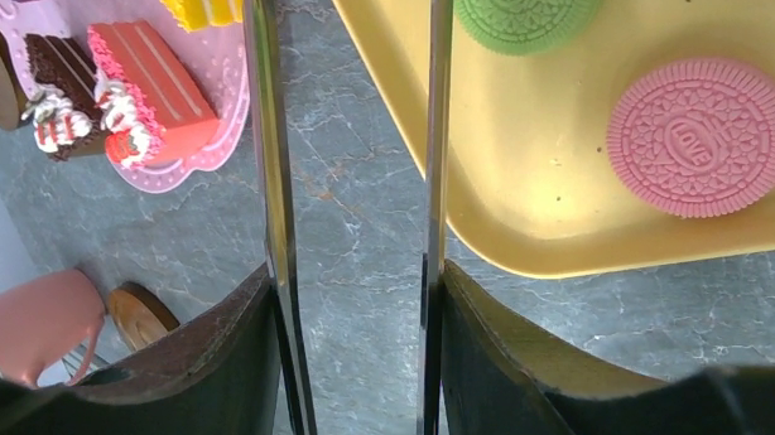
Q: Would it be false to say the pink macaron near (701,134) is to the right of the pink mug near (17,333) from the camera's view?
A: no
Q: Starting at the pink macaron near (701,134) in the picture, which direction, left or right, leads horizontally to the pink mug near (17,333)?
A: left
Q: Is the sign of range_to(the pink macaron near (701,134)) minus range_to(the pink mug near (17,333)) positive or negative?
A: negative
